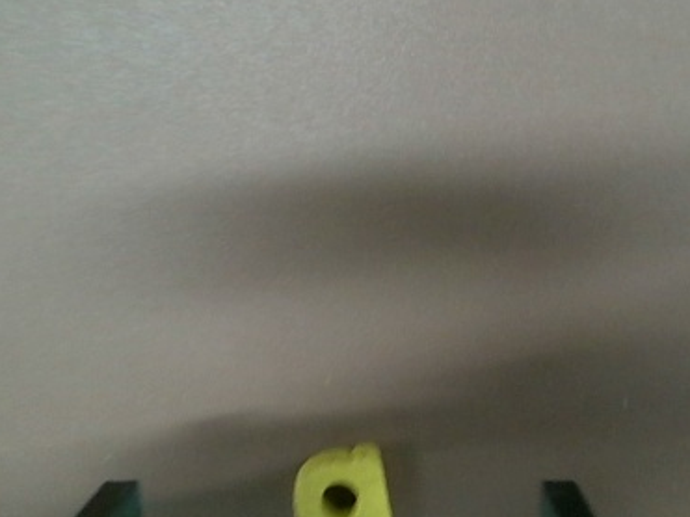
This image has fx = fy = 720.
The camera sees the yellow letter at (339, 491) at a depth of 0.20 metres.
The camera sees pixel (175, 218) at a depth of 0.19 metres.
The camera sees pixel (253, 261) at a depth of 0.19 metres.
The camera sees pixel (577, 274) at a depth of 0.19 metres.
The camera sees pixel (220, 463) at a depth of 0.20 metres.
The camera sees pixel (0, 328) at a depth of 0.19 metres.
